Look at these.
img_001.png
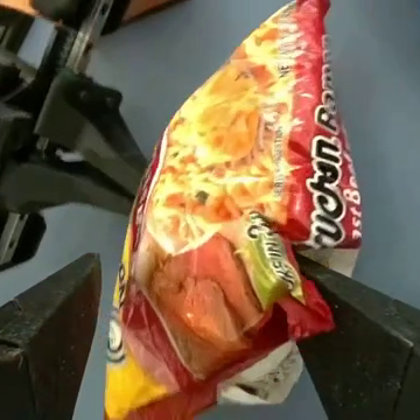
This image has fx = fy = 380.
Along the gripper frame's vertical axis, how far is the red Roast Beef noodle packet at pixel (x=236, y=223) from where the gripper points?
In the tool frame, the up-or-down offset from the tool line to the red Roast Beef noodle packet at pixel (x=236, y=223) is 0.018m up.
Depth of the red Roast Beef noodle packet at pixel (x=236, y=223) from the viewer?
The estimated depth of the red Roast Beef noodle packet at pixel (x=236, y=223) from the camera is 0.097m.
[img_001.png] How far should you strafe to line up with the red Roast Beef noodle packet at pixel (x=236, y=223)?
The lateral move that lines the hand up with the red Roast Beef noodle packet at pixel (x=236, y=223) is 0.008m right.
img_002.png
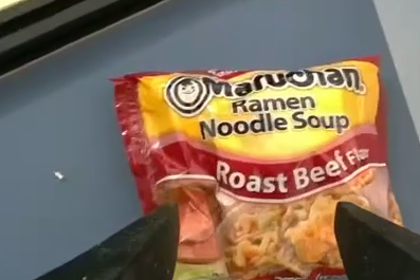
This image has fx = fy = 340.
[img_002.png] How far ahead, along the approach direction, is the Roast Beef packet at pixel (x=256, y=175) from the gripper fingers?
The axial distance from the jaws to the Roast Beef packet at pixel (x=256, y=175) is 0.035m.
